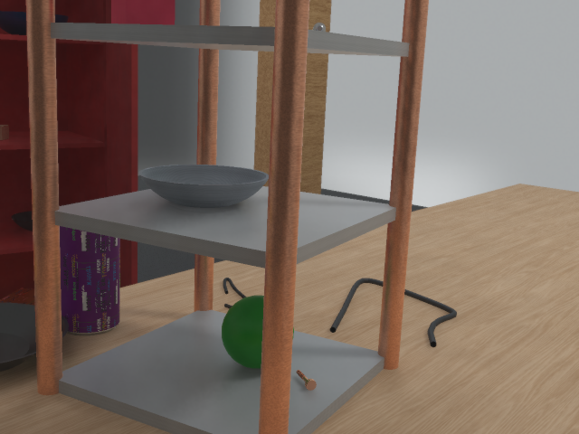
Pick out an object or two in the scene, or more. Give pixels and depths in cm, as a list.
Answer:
- can (90, 281): 73.6 cm

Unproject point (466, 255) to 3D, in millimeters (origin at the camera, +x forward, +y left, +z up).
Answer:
(1153, -284, -62)

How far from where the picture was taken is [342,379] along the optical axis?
649 mm

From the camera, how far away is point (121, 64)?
1.66 m

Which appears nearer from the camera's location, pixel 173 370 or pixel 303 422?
pixel 303 422

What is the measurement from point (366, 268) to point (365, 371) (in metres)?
0.39

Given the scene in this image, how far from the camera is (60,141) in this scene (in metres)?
1.91

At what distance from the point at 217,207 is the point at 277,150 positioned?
0.592 ft

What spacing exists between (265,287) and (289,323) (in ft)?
0.10

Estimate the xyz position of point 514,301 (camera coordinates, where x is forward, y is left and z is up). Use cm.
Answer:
(93.1, -29.1, -11.0)

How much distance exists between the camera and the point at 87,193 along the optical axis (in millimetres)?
2079

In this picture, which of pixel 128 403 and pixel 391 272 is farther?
pixel 391 272

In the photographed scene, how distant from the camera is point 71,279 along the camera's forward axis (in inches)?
28.95

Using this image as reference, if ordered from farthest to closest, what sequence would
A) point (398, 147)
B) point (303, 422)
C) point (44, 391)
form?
1. point (398, 147)
2. point (44, 391)
3. point (303, 422)

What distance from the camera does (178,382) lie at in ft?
2.06

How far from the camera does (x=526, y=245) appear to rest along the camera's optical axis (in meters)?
1.24

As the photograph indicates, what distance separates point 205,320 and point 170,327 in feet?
0.14

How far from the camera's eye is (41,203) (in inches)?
22.93
